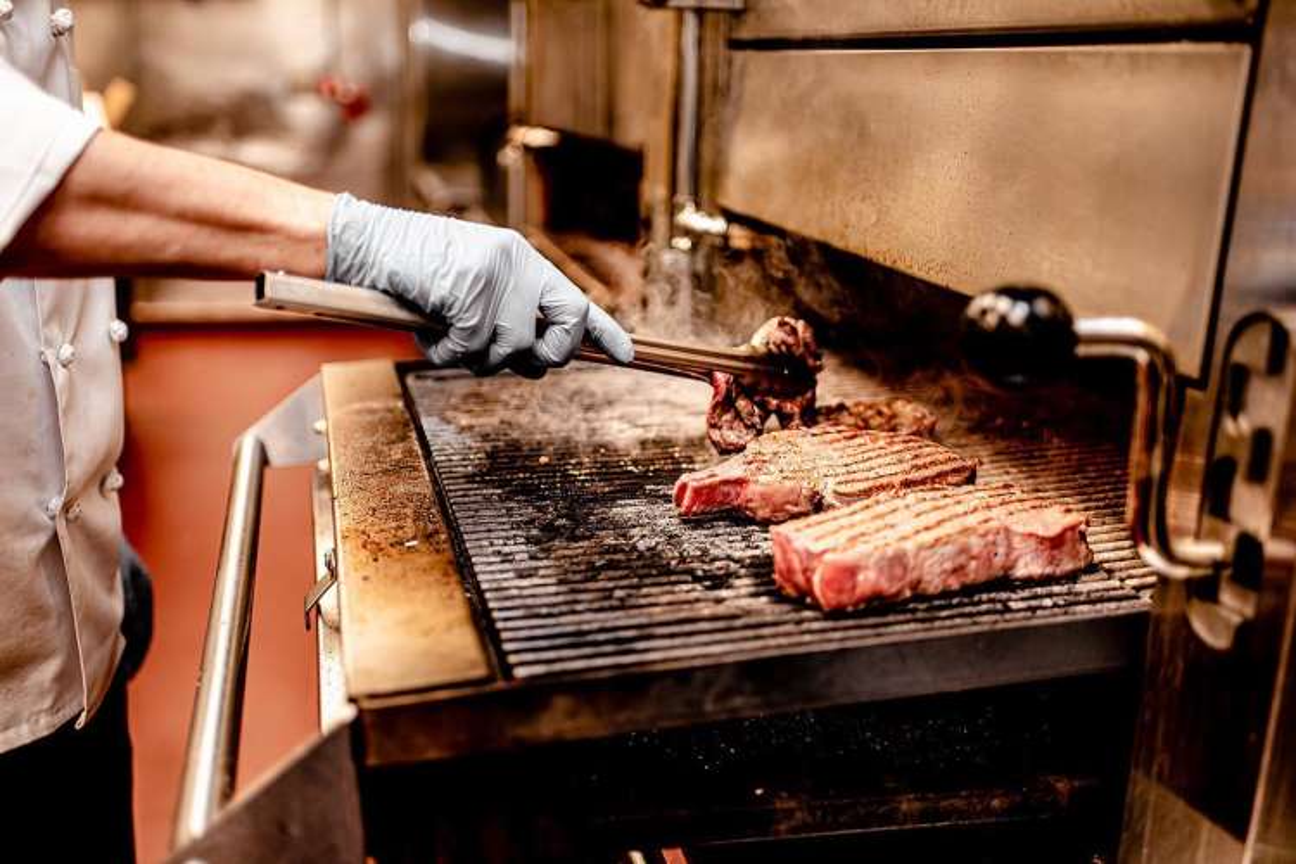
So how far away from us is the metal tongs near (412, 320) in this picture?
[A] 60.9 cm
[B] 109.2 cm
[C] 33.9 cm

[B] 109.2 cm

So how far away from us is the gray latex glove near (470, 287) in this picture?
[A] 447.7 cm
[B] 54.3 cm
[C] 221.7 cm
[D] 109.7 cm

[D] 109.7 cm

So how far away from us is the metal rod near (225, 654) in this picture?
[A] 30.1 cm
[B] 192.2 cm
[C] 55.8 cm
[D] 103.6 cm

[D] 103.6 cm

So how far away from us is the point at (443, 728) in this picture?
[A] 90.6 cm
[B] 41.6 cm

[A] 90.6 cm

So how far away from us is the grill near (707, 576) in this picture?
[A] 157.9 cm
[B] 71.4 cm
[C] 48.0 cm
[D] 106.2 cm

[D] 106.2 cm

